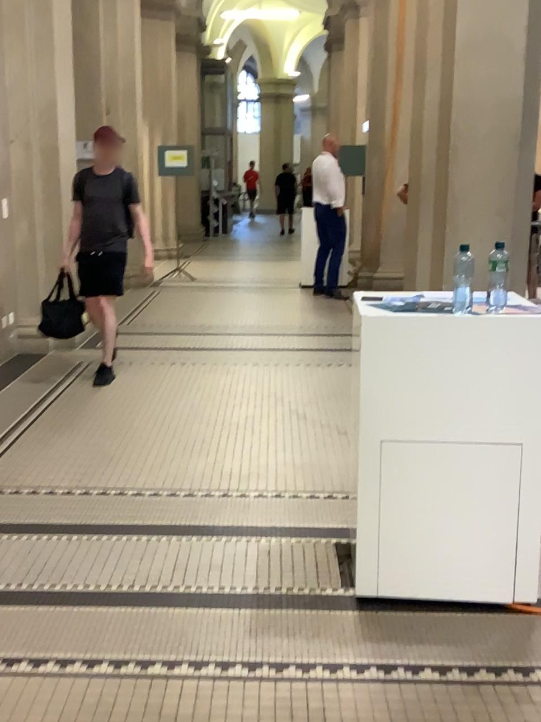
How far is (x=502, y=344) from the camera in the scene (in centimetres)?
284

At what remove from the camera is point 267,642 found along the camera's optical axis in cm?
281

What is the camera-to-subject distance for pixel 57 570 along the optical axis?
330cm

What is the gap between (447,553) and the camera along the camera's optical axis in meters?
2.98

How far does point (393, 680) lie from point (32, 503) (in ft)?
6.60

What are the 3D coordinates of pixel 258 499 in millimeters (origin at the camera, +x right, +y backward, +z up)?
(-53, -4082, -630)

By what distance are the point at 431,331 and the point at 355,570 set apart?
0.87 meters

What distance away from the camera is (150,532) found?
3673mm

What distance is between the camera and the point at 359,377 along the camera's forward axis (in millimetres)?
2909

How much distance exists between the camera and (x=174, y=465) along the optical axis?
177 inches

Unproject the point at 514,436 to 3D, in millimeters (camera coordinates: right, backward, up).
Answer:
(781, -2881, -240)

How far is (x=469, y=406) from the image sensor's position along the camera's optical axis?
2877 millimetres

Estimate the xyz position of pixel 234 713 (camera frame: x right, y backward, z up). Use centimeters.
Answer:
(-10, -244, -96)

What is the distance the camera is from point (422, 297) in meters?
3.03
